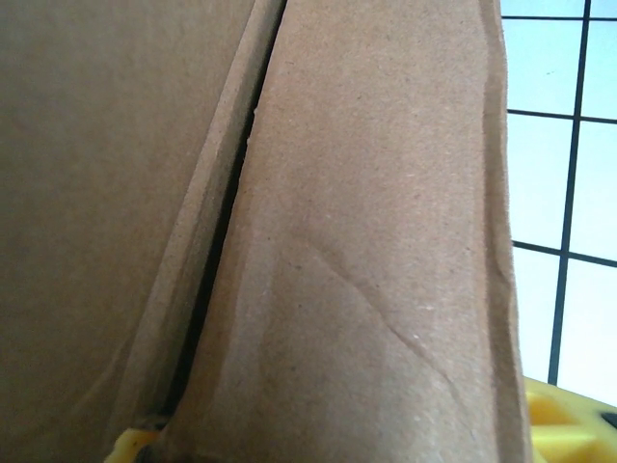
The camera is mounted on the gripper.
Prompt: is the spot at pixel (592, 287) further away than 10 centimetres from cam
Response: yes

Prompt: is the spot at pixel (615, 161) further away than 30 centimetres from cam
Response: no

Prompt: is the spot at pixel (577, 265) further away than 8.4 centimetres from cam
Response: yes

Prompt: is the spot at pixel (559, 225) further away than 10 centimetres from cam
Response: yes

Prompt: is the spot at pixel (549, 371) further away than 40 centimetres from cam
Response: no

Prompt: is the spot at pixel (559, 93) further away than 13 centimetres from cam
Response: yes

